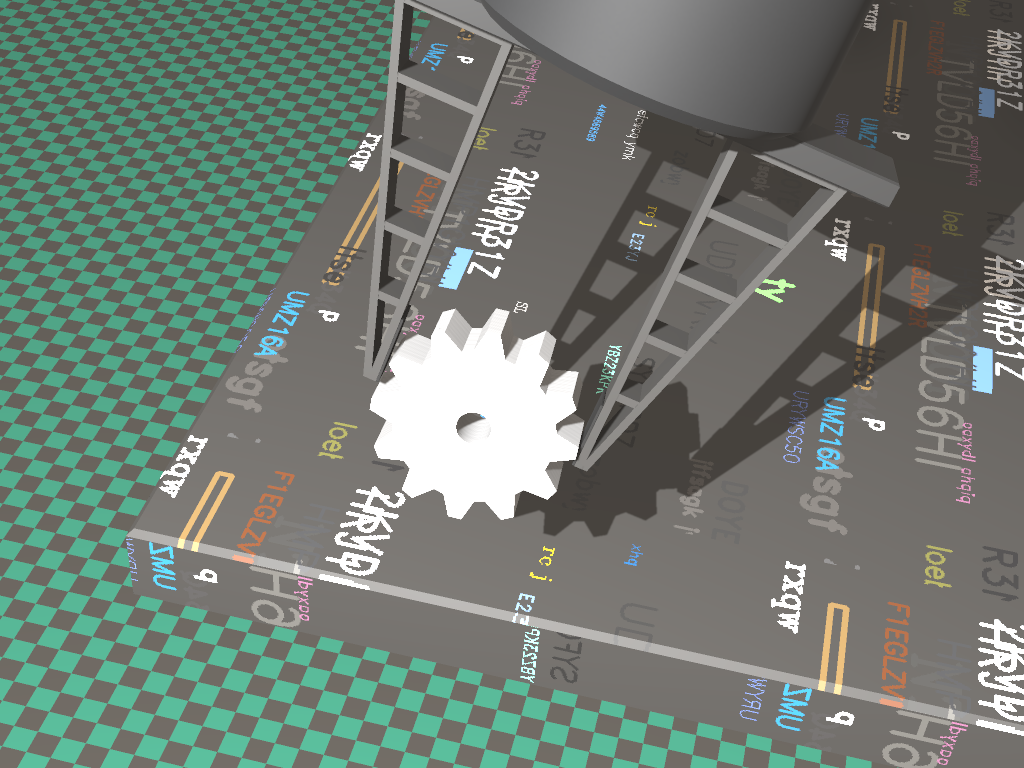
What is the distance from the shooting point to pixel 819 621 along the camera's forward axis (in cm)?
47.5

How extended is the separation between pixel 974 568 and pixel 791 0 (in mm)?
245

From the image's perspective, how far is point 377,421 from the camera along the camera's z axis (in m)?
0.529

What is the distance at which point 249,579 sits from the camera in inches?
19.10

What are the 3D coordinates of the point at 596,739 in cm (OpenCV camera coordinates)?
(8.5, 35.6, 160.5)

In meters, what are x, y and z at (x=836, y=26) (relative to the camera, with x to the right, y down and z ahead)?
(0.065, -0.071, 0.319)

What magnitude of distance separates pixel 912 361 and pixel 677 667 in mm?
168

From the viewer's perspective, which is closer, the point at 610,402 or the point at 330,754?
the point at 610,402

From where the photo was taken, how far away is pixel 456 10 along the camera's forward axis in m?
0.342

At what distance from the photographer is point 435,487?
1.297ft

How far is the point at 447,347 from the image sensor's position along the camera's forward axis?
1.243ft

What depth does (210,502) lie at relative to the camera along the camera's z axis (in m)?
0.496

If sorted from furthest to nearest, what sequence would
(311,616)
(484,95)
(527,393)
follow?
(311,616) > (527,393) > (484,95)

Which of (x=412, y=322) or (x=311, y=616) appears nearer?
(x=311, y=616)

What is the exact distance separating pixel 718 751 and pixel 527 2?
4.509ft

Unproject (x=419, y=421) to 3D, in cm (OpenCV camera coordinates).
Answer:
(-2.2, 0.9, 38.8)

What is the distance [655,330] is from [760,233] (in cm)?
3.5

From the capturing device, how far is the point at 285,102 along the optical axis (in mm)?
2490

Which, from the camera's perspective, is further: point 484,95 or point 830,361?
point 830,361

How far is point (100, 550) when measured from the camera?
1755 mm

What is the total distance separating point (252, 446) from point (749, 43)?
258mm

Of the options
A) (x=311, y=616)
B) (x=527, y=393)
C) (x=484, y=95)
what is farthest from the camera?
(x=311, y=616)

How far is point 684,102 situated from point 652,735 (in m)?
1.366
